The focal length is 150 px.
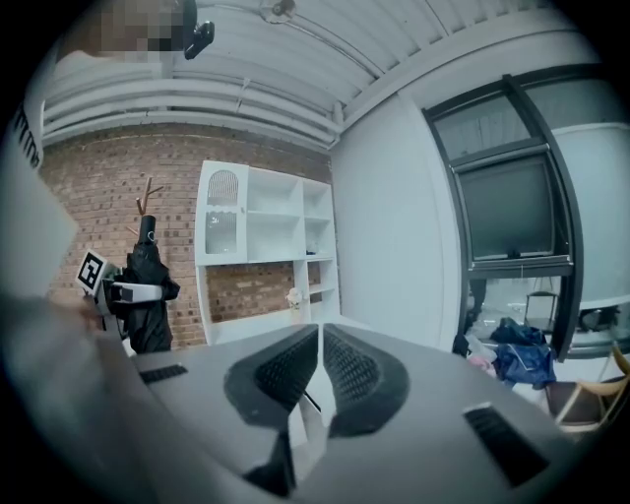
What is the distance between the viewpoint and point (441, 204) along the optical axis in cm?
80.1

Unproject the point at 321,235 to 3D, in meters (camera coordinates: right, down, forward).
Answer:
(0.014, -0.153, 1.349)

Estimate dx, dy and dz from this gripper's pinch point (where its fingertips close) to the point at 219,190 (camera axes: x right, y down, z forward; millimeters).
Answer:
(-607, -431, 662)

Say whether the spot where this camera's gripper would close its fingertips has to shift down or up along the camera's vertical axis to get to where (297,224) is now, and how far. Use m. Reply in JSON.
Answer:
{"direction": "up", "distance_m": 0.267}

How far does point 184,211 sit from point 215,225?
452 mm

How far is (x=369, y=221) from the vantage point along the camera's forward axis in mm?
1317

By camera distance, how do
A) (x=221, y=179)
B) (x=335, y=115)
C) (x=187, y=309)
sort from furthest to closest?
(x=335, y=115)
(x=187, y=309)
(x=221, y=179)

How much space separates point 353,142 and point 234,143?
3.998 feet

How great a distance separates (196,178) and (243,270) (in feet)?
2.79

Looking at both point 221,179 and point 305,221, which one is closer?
point 221,179

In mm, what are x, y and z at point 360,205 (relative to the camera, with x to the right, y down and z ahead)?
(398, -462, 1390)

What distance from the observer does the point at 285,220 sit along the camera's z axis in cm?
115.1

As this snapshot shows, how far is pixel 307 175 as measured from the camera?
1516 millimetres

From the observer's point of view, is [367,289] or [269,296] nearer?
[269,296]

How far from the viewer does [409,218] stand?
3.307 feet

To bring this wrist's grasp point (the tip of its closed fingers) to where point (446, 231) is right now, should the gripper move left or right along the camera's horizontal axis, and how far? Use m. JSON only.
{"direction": "right", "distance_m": 0.824}

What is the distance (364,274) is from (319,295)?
0.49 metres

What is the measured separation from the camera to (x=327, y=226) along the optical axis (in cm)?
128.5

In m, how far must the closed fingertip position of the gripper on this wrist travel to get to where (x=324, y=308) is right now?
1.31

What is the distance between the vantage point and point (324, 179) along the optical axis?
1.65 m

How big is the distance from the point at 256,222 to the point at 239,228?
0.29 m

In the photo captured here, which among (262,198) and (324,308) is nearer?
(262,198)

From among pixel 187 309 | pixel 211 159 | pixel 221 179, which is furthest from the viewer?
pixel 211 159

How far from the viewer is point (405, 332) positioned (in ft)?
3.38

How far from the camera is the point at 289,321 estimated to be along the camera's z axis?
1083mm

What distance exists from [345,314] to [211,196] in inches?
64.88

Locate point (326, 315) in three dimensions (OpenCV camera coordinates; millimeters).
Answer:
(54, 533, 1204)
